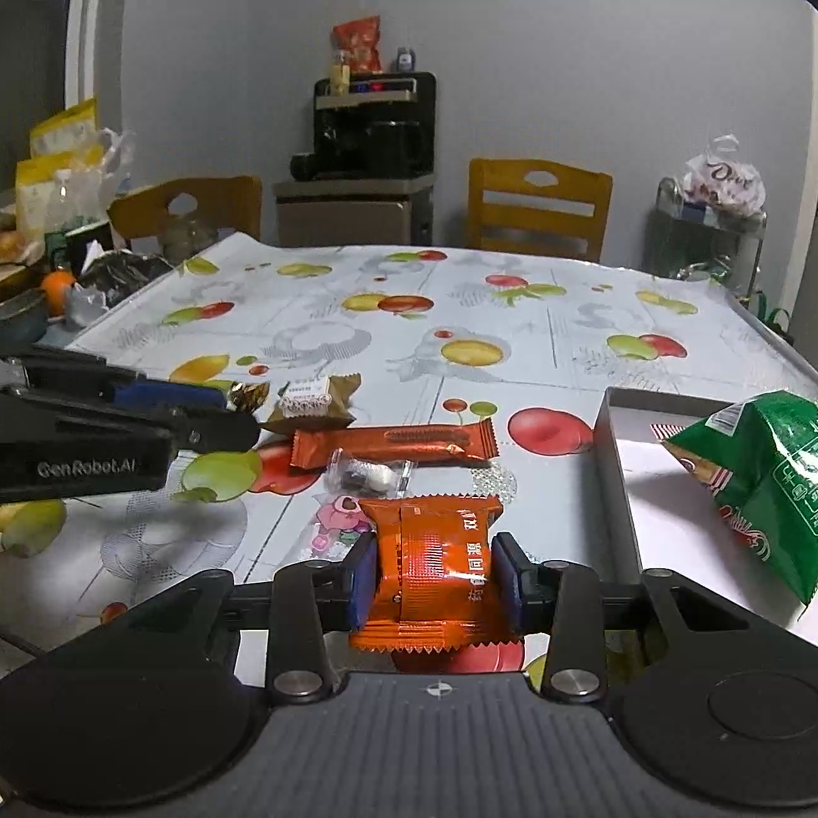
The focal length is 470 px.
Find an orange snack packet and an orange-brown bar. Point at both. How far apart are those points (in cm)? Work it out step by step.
Orange snack packet: at (438, 565), depth ≈ 13.1 cm
Orange-brown bar: at (394, 443), depth ≈ 27.5 cm
Difference across the image ≈ 4.0 cm
Depth difference = 27.5 - 13.1 = 14.4 cm
Distance = √(difference across the image² + depth difference²) = √(4.0² + 14.4²) = 14.9 cm
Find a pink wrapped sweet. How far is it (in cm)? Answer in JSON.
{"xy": [333, 521], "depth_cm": 23.5}
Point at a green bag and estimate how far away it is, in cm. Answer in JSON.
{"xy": [788, 484], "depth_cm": 17.3}
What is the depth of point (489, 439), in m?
0.284
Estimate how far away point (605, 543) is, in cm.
22.7
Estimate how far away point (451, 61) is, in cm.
115.4
